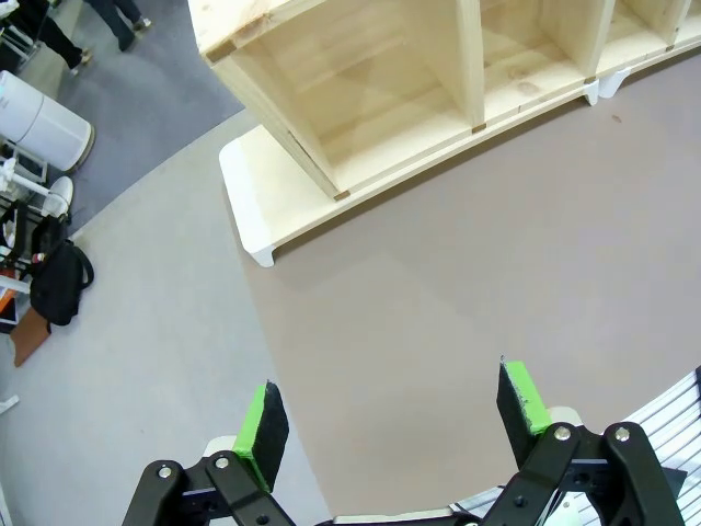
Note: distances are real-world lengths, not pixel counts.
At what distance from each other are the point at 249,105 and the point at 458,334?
347mm

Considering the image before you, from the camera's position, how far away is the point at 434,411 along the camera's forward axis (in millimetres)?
456

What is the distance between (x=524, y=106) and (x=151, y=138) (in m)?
1.98

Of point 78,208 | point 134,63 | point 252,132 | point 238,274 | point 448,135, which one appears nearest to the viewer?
point 448,135

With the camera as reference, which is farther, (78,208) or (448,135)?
(78,208)

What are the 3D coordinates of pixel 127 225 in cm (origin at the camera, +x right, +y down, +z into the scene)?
(-110.5, -21.7, 175.4)

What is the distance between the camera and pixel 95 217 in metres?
1.86

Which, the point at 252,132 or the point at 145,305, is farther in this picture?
the point at 145,305

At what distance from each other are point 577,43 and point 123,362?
1.91 m

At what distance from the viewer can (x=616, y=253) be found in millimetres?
428

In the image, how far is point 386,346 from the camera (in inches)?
19.35

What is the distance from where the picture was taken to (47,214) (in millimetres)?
1877

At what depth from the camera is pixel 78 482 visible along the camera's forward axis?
152.0 centimetres

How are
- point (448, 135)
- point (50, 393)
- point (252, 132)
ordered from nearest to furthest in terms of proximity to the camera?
point (448, 135) < point (252, 132) < point (50, 393)

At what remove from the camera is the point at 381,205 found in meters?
0.53

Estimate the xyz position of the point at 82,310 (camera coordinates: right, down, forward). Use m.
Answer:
(-1.388, 0.217, 1.730)

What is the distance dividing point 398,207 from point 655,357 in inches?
15.70

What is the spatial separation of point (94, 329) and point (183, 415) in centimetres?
70.8

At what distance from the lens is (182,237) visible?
160.9 centimetres

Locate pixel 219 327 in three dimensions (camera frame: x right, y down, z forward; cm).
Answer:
(-50.0, 22.3, 145.5)

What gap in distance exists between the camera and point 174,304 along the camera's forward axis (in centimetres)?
154.4

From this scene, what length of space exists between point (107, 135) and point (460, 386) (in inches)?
96.61
